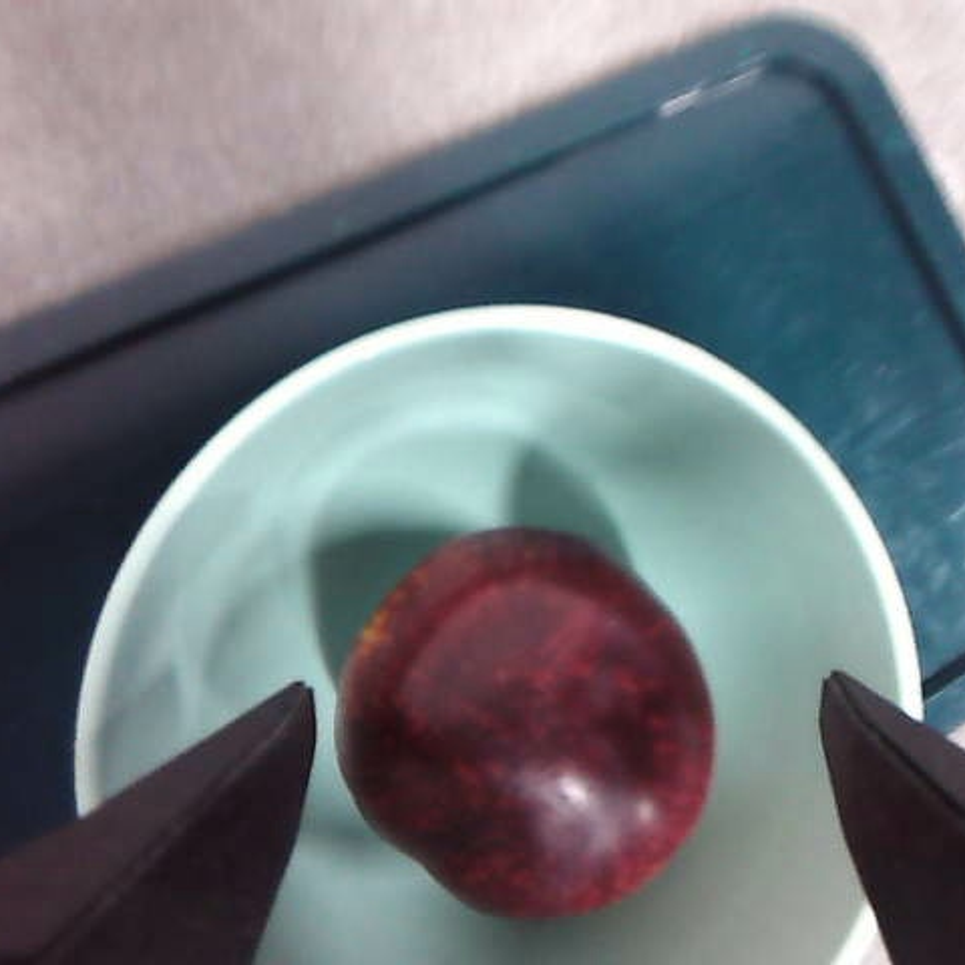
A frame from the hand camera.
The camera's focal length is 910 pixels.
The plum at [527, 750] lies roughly 1.2 centimetres from the fingertips.
